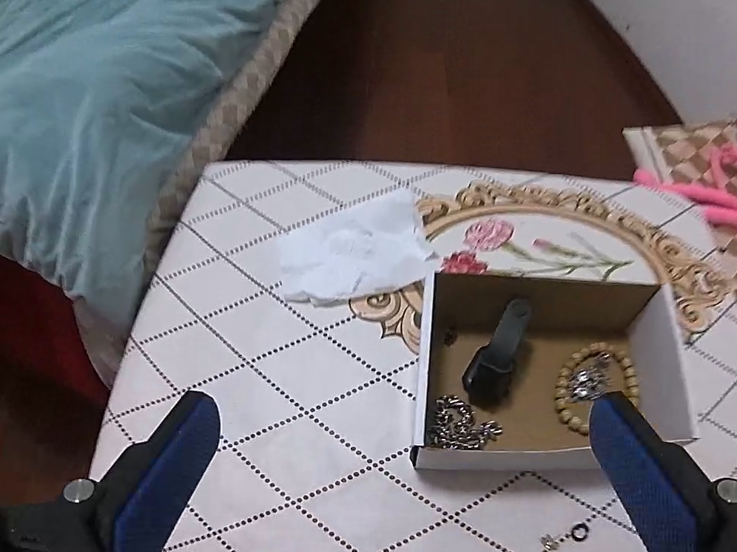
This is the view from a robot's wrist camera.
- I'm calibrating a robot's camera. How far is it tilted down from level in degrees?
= 55
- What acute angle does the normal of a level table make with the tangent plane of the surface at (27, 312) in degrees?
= 13
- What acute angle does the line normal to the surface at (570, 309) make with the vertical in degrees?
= 86
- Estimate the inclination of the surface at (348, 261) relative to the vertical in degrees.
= 87
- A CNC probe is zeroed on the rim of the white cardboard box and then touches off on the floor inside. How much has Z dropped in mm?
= 69
